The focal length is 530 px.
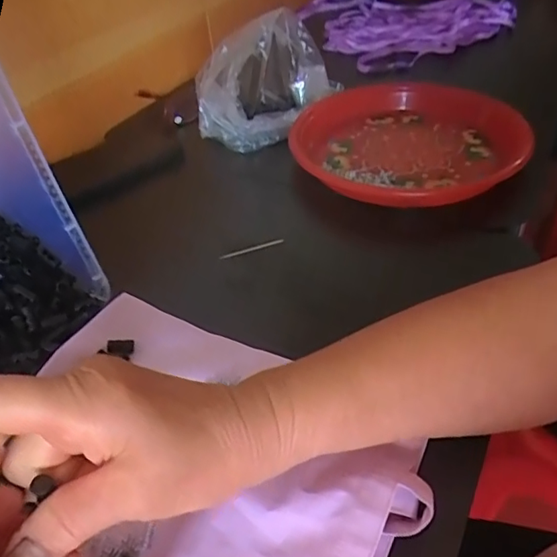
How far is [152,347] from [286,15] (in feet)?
1.259

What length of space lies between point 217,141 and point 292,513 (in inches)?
17.11

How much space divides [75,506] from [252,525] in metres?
0.095

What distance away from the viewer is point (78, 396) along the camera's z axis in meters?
0.206

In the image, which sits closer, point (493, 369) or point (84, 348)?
point (493, 369)

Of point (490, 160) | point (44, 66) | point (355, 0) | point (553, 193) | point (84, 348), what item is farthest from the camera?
point (553, 193)

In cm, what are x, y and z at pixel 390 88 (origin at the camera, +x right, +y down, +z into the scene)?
(13.0, -22.0, 61.6)

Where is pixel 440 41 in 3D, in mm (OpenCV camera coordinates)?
(229, -335, 747)

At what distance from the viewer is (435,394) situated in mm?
273

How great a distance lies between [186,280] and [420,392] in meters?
0.307

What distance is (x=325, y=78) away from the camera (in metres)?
0.600

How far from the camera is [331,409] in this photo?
253 mm

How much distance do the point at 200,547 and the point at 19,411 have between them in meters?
0.118

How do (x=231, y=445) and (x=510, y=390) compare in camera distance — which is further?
(x=510, y=390)

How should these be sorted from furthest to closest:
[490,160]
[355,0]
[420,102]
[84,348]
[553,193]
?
[553,193]
[355,0]
[420,102]
[490,160]
[84,348]

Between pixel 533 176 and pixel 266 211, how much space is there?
2.438 feet

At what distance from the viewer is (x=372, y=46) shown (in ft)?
2.520

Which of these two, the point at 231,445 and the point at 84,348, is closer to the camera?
the point at 231,445

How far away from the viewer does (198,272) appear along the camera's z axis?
0.502 metres

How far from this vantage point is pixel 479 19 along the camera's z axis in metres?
0.800

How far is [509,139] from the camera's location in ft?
1.766

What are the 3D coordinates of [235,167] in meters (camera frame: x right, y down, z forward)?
(-0.047, -0.121, 0.581)

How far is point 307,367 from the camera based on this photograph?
26.8cm
